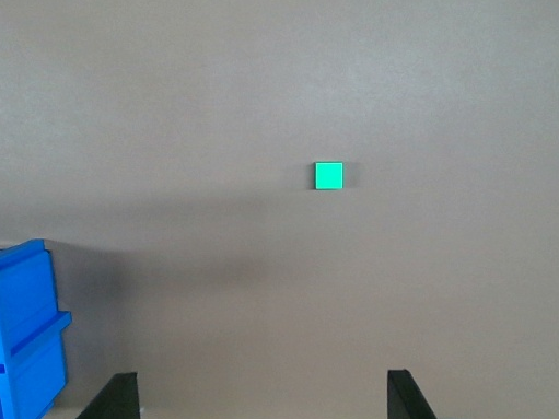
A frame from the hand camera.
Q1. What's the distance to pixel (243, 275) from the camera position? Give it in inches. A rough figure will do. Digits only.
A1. 25

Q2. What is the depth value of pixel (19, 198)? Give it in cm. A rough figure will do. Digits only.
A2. 62

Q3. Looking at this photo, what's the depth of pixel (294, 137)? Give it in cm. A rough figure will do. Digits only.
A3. 59

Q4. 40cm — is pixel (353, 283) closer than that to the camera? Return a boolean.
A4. false

